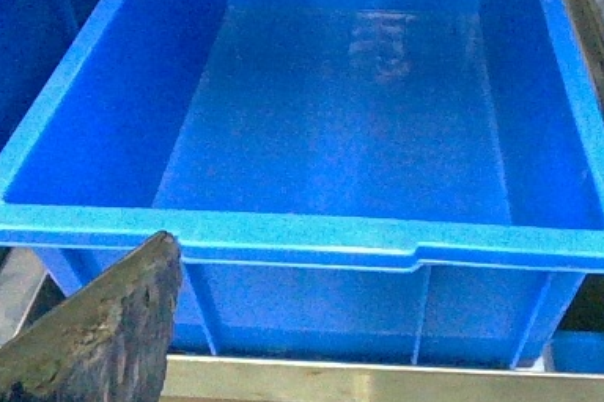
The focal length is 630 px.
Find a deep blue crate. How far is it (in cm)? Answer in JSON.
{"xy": [327, 82], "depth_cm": 67.8}
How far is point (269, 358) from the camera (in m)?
0.406
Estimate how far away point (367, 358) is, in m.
0.427
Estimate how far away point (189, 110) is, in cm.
63.4
